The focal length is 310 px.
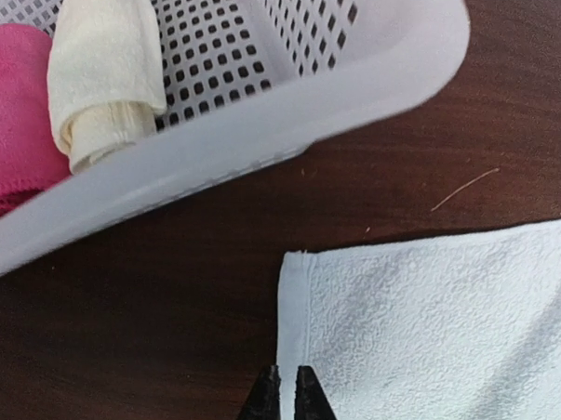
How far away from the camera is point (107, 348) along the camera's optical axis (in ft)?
0.493

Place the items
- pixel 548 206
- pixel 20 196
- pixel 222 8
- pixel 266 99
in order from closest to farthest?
pixel 266 99 < pixel 20 196 < pixel 548 206 < pixel 222 8

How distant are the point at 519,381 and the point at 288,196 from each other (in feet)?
0.568

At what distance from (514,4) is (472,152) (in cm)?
18.5

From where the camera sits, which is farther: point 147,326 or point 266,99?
point 147,326

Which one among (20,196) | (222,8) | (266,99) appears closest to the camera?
(266,99)

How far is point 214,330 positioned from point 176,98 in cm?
13.4

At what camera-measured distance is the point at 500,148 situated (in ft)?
0.515

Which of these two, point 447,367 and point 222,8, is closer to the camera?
point 447,367

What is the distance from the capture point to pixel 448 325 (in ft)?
0.453

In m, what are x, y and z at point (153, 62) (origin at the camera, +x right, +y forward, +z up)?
(-0.070, 0.150, 0.081)

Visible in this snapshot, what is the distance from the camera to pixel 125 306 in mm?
155

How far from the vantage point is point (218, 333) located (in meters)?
0.148

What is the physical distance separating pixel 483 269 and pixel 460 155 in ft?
0.215

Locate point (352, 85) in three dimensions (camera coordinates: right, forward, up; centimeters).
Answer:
(1.6, 6.4, 2.7)

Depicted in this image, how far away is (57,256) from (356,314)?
18.4cm

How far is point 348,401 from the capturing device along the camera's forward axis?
13.4cm

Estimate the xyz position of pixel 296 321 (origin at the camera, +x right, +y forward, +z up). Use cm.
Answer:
(0.8, 14.6, -5.4)

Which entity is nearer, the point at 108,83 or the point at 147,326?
the point at 108,83

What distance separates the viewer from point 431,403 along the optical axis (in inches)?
5.07

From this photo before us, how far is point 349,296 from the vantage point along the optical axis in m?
0.147

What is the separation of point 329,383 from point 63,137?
0.594ft

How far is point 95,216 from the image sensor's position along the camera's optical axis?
0.214 ft
